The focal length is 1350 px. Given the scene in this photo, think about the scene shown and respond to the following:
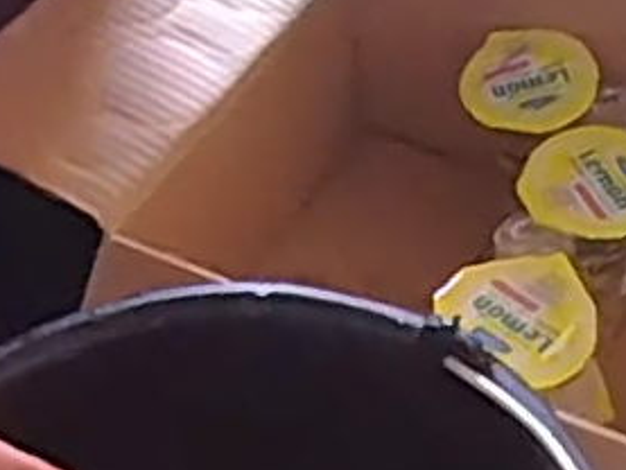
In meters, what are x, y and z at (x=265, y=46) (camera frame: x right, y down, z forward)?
(-0.025, -0.104, 0.754)

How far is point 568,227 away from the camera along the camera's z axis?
2.159 feet

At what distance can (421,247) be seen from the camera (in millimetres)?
809

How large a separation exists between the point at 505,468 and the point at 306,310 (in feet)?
0.322

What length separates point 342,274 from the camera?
2.605 ft

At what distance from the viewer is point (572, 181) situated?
2.220 feet

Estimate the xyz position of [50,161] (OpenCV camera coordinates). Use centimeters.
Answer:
(-12.6, -3.6, 68.9)

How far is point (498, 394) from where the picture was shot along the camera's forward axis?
0.473 metres

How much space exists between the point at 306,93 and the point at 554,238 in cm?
19.9

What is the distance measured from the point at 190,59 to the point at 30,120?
91 millimetres

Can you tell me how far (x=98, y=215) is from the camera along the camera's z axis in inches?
26.65

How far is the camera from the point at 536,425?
458 mm

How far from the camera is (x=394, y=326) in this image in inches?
19.83

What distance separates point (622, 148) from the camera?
0.689m

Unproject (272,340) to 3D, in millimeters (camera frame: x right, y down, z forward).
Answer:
(-14, 39, 516)
